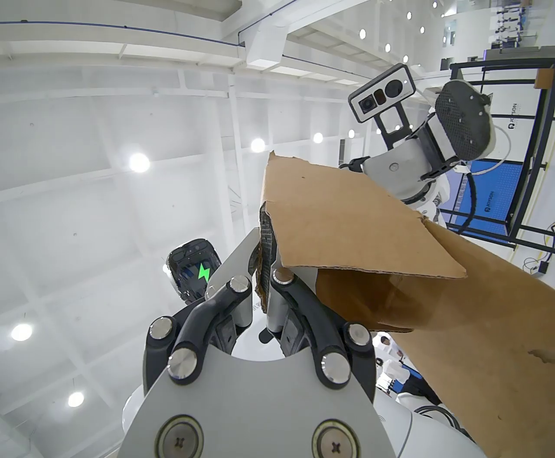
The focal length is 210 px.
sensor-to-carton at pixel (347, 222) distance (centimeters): 9
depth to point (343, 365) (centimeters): 6
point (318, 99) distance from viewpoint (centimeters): 414
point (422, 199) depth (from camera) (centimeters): 25
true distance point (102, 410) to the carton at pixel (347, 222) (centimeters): 566
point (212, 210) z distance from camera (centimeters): 378
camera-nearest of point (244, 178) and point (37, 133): point (37, 133)
